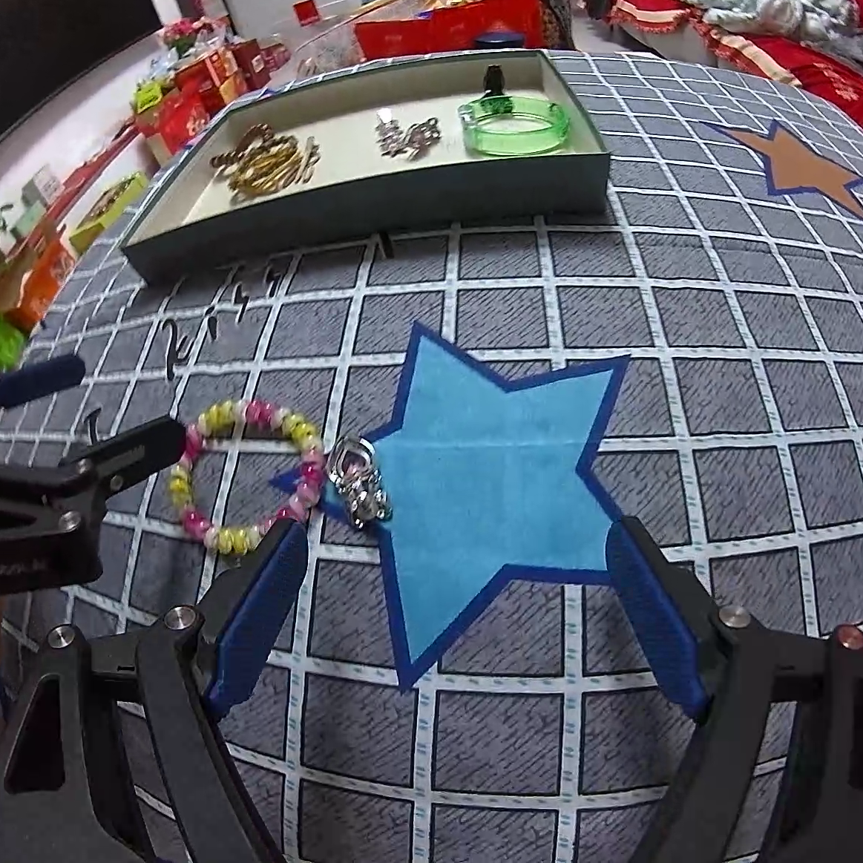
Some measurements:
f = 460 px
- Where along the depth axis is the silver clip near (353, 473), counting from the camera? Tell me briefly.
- The silver clip near (353, 473) appears at a camera distance of 6 inches.
